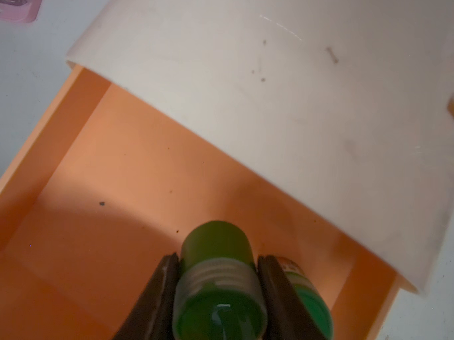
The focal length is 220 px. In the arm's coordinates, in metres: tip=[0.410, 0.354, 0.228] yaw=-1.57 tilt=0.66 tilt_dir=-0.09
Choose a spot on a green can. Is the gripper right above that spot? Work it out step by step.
Green can: pixel (230, 293)
Going straight down, the gripper lands at: (224, 268)
Gap right in the image ≈ 0.000 m
Gap up in the image ≈ 0.004 m
Image right, in the arm's axes = (cos(yaw), sin(yaw)) = (cos(-1.57), sin(-1.57)) = (0.001, -1.000)
Image up, in the arm's axes = (-sin(yaw), cos(yaw)) = (1.000, 0.001)
Move = gap right * image right + gap up * image up = 0.000 * (0.001, -1.000) + 0.004 * (1.000, 0.001) = (0.004, 0.000) m
Goal = tip + move = (0.410, 0.354) + (0.004, 0.000) = (0.414, 0.354) m
Distance to move = sqrt(0.004^2 + 0.000^2) = 0.004 m
Lined up (within 0.02 m)? 0.004 < 0.02, so yes
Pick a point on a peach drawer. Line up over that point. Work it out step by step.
Peach drawer: pixel (113, 180)
Going straight down, the gripper lands at: (224, 268)
Gap right in the image ≈ -0.065 m
Gap up in the image ≈ 0.036 m
Image right, in the arm's axes = (cos(yaw), sin(yaw)) = (cos(-1.57), sin(-1.57)) = (0.001, -1.000)
Image up, in the arm's axes = (-sin(yaw), cos(yaw)) = (1.000, 0.001)
Move = gap right * image right + gap up * image up = -0.065 * (0.001, -1.000) + 0.036 * (1.000, 0.001) = (0.036, 0.065) m
Goal = tip + move = (0.410, 0.354) + (0.036, 0.065) = (0.446, 0.419) m
Distance to move = sqrt(0.036^2 + 0.065^2) = 0.074 m
Already lined up (within 0.02 m)? 0.074 >= 0.02, so no
